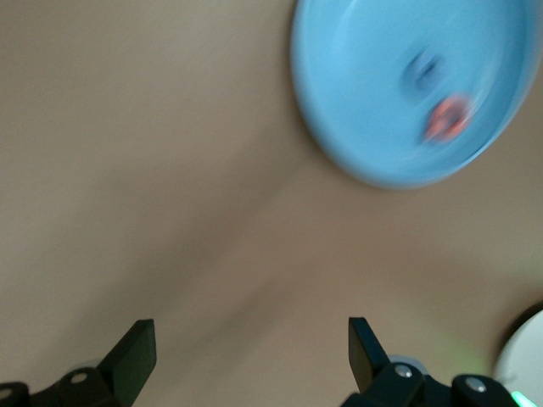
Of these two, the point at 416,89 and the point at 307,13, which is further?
the point at 416,89

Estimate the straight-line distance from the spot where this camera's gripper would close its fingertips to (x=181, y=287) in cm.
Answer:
11.5

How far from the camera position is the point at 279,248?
27.2 centimetres

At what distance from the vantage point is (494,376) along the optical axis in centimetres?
37.6

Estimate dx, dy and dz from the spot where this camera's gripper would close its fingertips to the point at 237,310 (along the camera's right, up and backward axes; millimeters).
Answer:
(-19, -30, -114)

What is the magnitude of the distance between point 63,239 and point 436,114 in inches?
11.86

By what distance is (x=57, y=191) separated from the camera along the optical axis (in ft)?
0.725

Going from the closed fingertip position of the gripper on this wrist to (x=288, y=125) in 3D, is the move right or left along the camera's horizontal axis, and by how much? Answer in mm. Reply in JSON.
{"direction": "right", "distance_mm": 22}

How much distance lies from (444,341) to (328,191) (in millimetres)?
222

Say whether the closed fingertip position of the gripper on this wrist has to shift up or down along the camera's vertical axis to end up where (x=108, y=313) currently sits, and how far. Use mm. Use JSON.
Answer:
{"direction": "down", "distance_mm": 24}

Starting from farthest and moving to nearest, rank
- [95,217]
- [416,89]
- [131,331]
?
1. [416,89]
2. [95,217]
3. [131,331]

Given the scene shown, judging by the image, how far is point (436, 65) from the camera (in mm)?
263

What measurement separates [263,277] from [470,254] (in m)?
0.213

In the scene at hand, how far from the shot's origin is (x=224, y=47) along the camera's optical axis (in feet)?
0.738

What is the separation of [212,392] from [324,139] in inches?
9.44

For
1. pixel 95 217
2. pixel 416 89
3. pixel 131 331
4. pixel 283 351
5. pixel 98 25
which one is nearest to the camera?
pixel 131 331

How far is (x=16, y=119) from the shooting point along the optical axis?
20.5cm

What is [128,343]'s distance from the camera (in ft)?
0.410

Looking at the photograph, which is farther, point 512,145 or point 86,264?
point 512,145

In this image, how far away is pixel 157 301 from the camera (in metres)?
0.258

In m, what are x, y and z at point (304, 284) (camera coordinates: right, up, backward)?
(0.027, -0.070, -0.287)

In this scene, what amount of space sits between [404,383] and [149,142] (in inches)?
8.09

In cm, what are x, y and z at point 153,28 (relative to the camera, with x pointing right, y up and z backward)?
(-7.8, 11.5, -21.2)

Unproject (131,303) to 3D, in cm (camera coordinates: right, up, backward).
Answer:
(-11.0, -7.6, -25.3)

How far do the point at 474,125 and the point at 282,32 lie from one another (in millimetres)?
179

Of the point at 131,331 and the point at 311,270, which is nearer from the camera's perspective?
the point at 131,331

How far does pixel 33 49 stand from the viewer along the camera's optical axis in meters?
0.199
